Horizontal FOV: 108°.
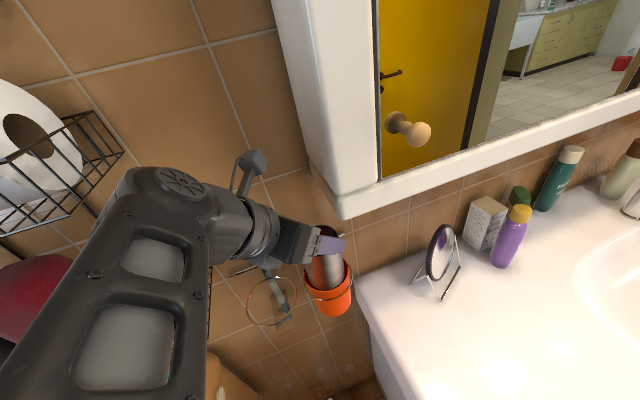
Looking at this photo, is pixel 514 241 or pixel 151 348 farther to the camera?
pixel 514 241

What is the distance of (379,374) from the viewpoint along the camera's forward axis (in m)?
1.01

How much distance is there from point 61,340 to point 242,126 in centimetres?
31.5

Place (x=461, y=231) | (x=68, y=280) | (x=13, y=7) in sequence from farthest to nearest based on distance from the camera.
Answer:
(x=461, y=231) > (x=13, y=7) > (x=68, y=280)

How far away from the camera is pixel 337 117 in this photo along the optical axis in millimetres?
236

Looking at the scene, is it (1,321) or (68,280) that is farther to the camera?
(1,321)

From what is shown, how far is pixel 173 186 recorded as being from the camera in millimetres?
172

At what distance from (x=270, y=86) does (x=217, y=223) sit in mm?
224

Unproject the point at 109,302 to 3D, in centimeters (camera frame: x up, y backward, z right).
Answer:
(-4.1, -9.5, -8.5)

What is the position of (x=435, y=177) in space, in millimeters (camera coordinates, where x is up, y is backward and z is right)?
(31, -329, 161)

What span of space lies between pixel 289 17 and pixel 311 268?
34.8 centimetres

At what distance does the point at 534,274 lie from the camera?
56.6 cm

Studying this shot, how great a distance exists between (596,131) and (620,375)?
1.931 feet

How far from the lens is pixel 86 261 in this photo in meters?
0.10

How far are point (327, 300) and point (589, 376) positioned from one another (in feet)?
1.56

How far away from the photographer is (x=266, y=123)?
0.35 meters

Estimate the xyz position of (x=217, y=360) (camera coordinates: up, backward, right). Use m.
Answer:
(-0.408, -0.600, -0.261)

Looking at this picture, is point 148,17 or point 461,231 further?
point 461,231

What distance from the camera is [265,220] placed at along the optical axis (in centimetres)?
25.8

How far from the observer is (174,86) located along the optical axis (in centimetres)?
29.5

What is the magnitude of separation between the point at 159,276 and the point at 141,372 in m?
0.05

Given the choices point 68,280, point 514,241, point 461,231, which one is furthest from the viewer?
point 461,231

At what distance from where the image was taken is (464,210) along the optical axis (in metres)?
0.65
